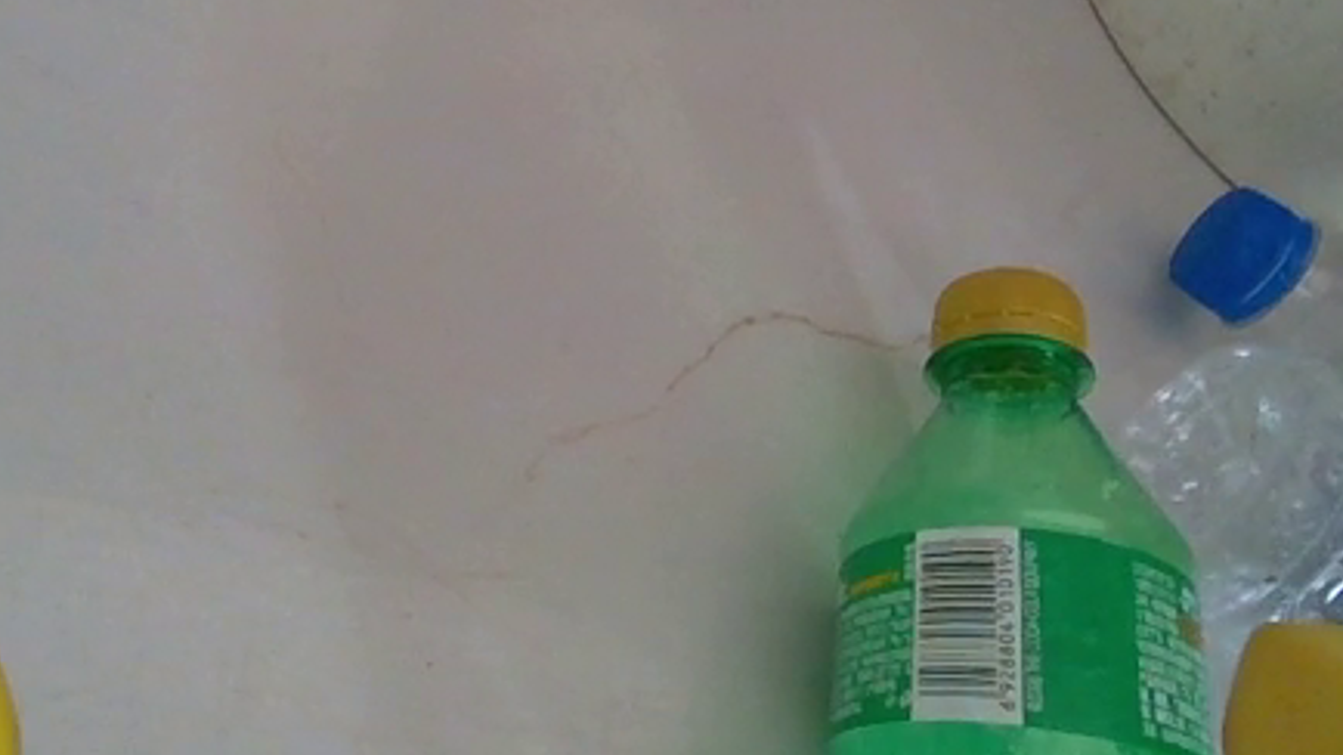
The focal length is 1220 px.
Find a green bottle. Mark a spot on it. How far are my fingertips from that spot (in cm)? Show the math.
Where the fingertips would meet: at (616, 692), depth ≈ 9.4 cm
Green bottle: at (1016, 722), depth ≈ 17.6 cm
Forward = object depth - fingertip depth = 17.6 - 9.4 = 8.2 cm
Right of the fingertips ≈ 6.0 cm
Down from the fingertips ≈ 3.5 cm
Total distance = √(forward² + right² + down²) = √(8.2² + 6.0² + 3.5²) = 10.7 cm
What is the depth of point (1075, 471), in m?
0.209
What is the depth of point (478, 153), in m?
0.258
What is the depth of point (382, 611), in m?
0.208
